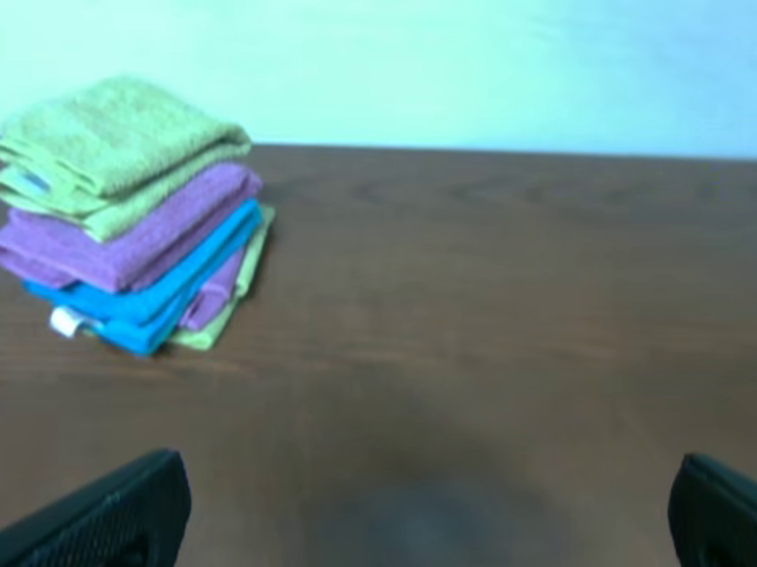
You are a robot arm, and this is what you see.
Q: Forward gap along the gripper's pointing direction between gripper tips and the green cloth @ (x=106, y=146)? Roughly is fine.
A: 12 inches more.
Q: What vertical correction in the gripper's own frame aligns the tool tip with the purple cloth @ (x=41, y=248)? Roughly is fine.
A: Move the gripper 2 inches down.
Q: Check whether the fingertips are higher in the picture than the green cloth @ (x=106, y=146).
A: No.
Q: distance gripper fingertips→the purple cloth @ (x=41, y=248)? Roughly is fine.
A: About 14 inches from the purple cloth @ (x=41, y=248).
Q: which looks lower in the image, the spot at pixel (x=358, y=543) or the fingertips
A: In the image, the spot at pixel (x=358, y=543) appears lower than the fingertips.
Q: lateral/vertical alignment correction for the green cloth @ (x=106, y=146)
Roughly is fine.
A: I'd say 9 inches left and 0 inches up.
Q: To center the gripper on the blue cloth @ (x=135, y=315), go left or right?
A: Left, as far as I can tell.
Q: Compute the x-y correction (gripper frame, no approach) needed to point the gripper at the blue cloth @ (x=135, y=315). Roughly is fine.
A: It's 8 inches left and 4 inches down in the gripper's frame.
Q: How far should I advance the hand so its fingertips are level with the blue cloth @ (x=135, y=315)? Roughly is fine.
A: About 9 inches, forward only.
